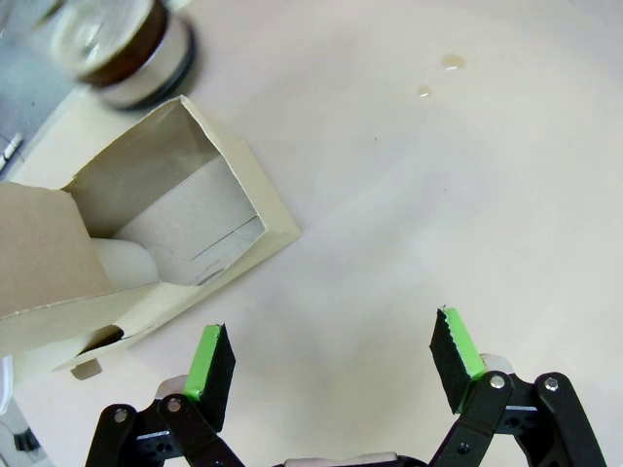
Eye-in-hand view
**Tell me which of the carrier at pixel [223, 185] and the drink at pixel [137, 50] is more distant from the lens.**
carrier

**What distance separates the spot at pixel [11, 172] from the camera? Measure in m. Digits only.**
0.297

**From the carrier at pixel [223, 185], how far is the spot at pixel [233, 89]? Measure in m. Digits only.**
0.079

**Tell me how far into the scene the spot at pixel [233, 89] sits, measured from the camera. Measure in m. Digits only.**
0.257

**i need the depth for the spot at pixel [224, 192]
Measure in m. Digits only.**
0.252

